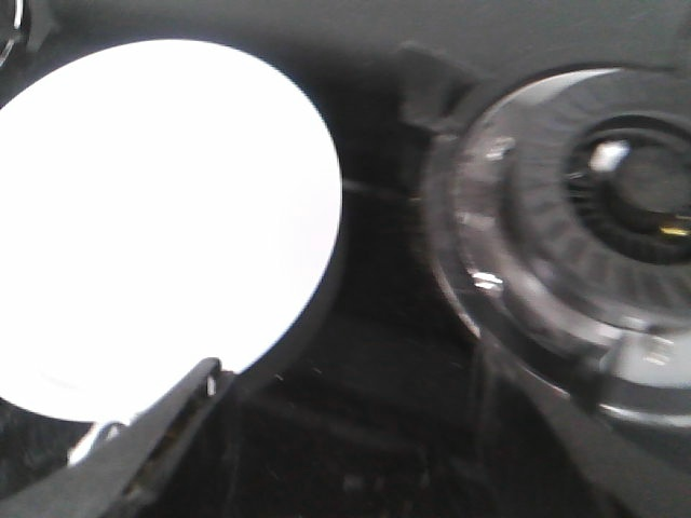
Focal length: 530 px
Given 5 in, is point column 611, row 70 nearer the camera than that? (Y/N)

N

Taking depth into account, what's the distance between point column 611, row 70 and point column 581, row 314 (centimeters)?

Approx. 11.1 cm

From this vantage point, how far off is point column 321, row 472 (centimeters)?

Approx. 21.1 cm

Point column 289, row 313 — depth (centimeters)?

Approx. 21.7 cm

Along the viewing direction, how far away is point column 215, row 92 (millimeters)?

Approx. 277 mm

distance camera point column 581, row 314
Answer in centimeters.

Approx. 21.4 cm

